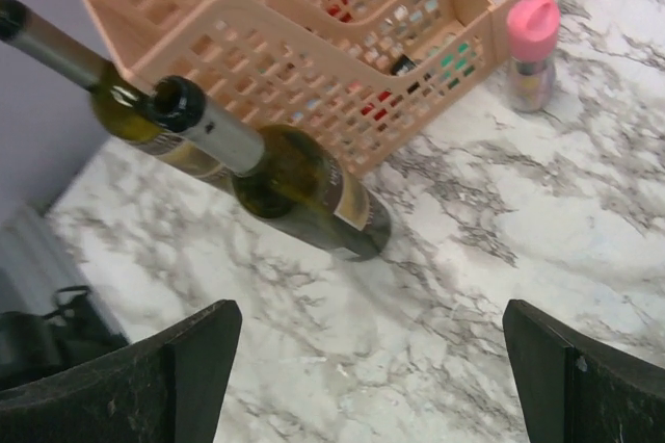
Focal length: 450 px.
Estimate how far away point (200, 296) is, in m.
0.55
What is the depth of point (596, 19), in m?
0.47
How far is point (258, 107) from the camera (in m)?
0.34
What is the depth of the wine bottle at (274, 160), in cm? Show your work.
Actual span ≈ 6.4 cm
Edge pixels: (239, 200), (301, 131)
Span in pixels = √((301 − 239)² + (200 − 131)²) = 93 px
Depth = focal length × actual span / span in pixels = 450 × 6.4 / 93 = 31.0 cm
